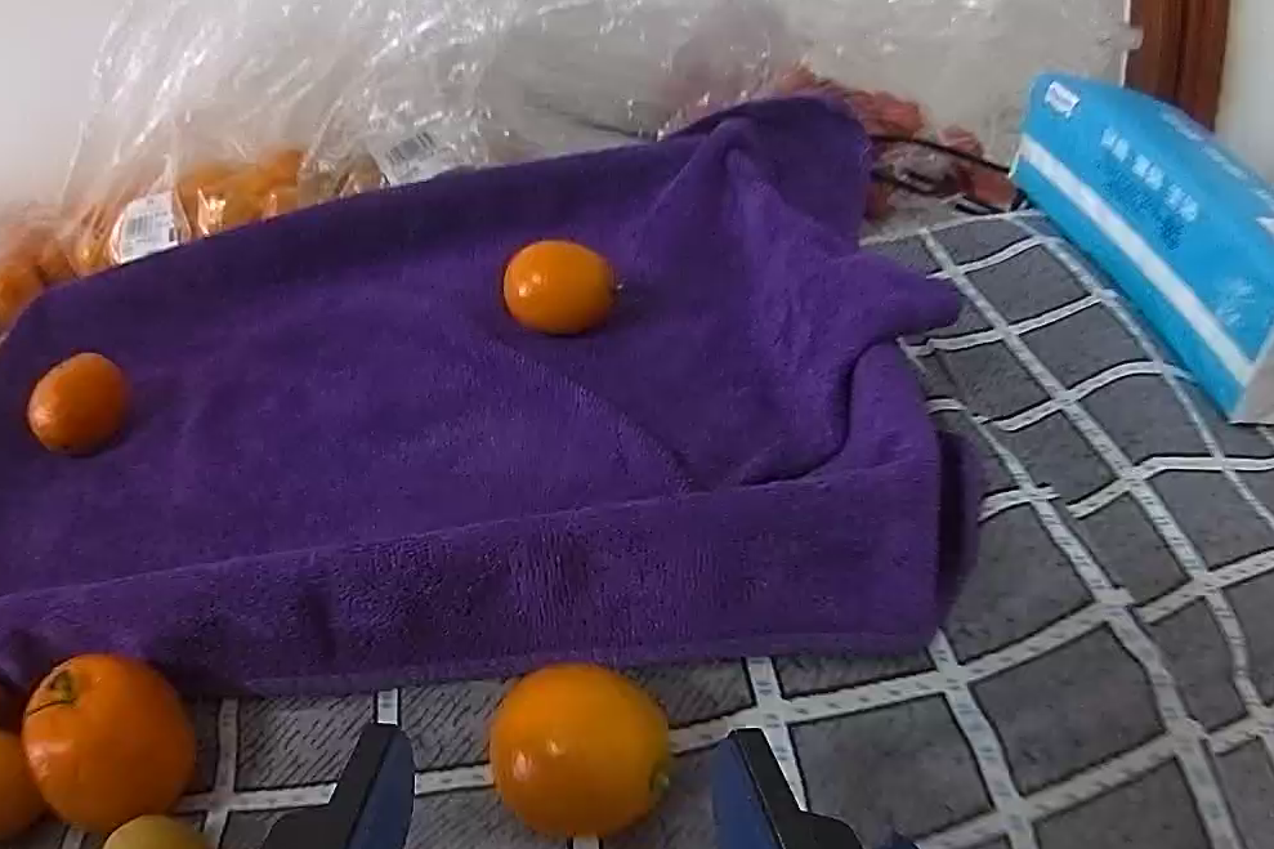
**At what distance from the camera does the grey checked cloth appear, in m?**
roughly 0.126m

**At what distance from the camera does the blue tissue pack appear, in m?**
roughly 0.198m

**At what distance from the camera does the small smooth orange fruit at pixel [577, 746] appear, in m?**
roughly 0.139m

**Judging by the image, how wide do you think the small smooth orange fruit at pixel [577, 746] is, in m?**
roughly 0.033m

